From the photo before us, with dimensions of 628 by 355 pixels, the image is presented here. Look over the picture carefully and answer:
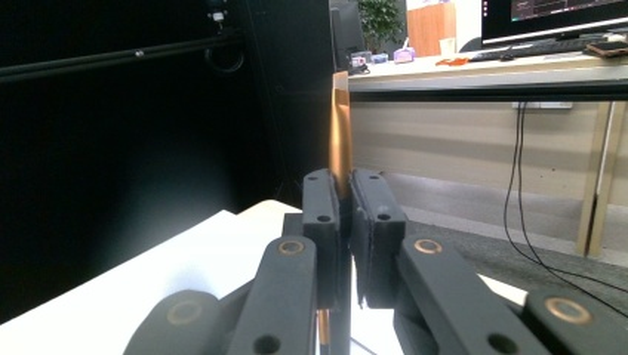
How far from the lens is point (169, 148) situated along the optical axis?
1.285m

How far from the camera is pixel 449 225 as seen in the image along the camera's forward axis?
5.005 ft

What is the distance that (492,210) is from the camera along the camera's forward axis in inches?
61.27

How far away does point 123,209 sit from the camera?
118.9cm

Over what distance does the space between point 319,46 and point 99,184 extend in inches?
37.19

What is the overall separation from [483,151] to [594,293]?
1.927 ft

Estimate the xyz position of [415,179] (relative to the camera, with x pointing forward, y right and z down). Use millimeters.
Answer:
(2015, 645, 13)

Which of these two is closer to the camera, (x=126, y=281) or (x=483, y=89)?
(x=126, y=281)

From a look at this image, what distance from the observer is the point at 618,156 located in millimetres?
1022

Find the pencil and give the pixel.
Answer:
(339, 133)

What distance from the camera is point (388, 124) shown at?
153.0cm

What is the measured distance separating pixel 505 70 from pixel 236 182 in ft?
3.834

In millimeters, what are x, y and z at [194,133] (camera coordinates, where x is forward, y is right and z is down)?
(1352, -496, -185)

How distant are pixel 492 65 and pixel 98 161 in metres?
1.426

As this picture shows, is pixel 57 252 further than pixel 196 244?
Yes

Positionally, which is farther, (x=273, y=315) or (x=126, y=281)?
(x=126, y=281)

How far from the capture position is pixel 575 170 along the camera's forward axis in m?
1.103

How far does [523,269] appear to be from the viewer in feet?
3.917
